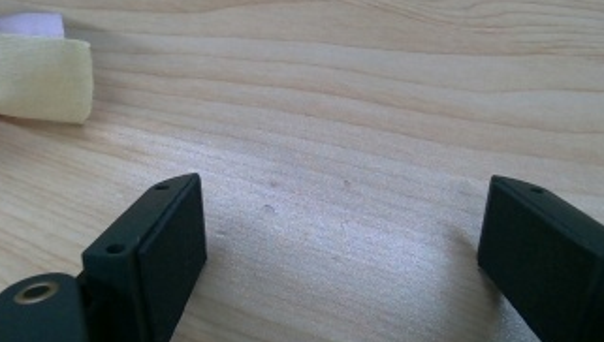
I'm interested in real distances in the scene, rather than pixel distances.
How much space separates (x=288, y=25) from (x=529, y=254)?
10.9 centimetres

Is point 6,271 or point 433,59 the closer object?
point 6,271

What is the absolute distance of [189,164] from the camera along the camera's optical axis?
0.384ft

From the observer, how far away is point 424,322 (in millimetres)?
93

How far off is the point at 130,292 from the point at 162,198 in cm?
2.2

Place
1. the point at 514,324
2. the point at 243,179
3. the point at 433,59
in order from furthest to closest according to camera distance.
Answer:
the point at 433,59 → the point at 243,179 → the point at 514,324

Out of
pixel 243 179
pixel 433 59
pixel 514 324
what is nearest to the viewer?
pixel 514 324

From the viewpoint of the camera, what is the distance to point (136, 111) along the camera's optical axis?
127 mm

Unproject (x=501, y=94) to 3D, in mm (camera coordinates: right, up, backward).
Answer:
(63, 24, -128)

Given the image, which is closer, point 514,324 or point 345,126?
point 514,324

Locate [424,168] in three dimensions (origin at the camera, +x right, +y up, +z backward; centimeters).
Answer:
(3.5, 0.1, -11.5)

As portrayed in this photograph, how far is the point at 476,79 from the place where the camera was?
0.430 ft

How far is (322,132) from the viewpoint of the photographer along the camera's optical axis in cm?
12.2

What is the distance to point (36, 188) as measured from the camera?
114 millimetres

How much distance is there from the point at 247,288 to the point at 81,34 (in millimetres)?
109

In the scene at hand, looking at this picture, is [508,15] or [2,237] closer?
[2,237]

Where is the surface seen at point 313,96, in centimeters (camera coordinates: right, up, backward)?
(0.4, 2.3, -12.9)

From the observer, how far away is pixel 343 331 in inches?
3.65

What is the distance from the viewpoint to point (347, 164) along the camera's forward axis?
116mm

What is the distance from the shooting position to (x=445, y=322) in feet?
0.31

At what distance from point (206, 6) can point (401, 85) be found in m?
0.08

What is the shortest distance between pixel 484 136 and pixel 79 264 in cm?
11.6
